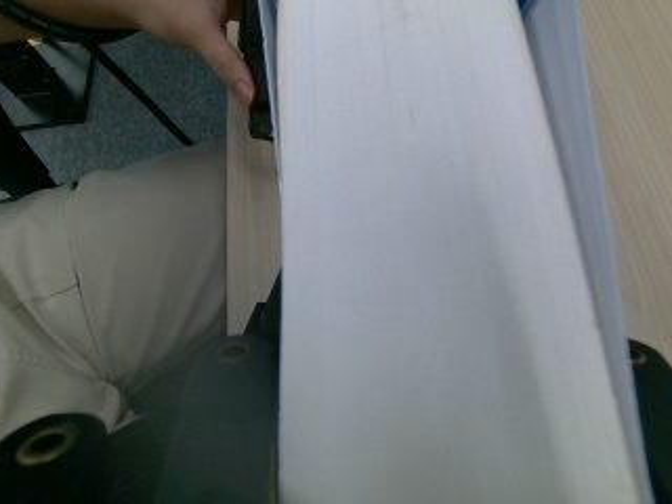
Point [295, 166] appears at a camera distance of 7.8 cm.
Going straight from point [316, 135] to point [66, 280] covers 37.0 cm.
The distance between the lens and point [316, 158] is 7.8 cm.
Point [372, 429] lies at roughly 6.3 cm from the camera.
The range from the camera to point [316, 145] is 7.9 cm.
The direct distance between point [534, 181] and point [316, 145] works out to 3.7 cm.
